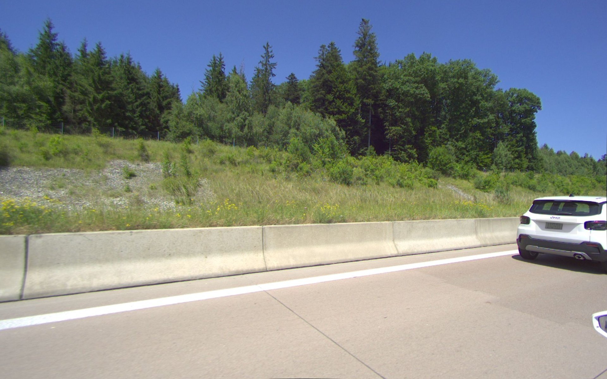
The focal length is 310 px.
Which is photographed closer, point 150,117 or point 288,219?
point 288,219

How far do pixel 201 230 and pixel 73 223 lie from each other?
1.90m

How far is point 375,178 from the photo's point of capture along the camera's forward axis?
46132 mm

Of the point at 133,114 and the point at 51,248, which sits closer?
the point at 51,248

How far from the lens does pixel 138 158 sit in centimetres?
3387

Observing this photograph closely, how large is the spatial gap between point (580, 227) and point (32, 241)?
28.9 feet

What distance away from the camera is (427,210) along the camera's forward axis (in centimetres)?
894

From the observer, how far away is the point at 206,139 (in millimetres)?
39803

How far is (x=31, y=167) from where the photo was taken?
2714cm

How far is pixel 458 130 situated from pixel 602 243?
271 feet

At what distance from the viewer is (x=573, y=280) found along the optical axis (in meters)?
5.52

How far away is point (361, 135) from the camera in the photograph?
71.3m

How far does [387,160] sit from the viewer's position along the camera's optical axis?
53.5 meters

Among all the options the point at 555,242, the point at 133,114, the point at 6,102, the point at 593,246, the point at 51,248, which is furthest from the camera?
the point at 133,114

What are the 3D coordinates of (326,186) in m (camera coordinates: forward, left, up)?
(38.62, -2.51, 0.59)

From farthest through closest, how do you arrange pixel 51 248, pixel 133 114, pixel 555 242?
1. pixel 133 114
2. pixel 555 242
3. pixel 51 248

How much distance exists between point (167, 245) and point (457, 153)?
8350 cm

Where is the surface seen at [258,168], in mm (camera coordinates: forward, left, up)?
(38774, 5872, 2838)

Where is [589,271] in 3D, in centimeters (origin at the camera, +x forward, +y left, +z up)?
(622, -567, -153)

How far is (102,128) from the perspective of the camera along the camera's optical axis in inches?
1571

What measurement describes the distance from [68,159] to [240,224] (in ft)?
104

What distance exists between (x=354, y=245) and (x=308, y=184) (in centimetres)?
3090

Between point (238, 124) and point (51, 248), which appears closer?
point (51, 248)
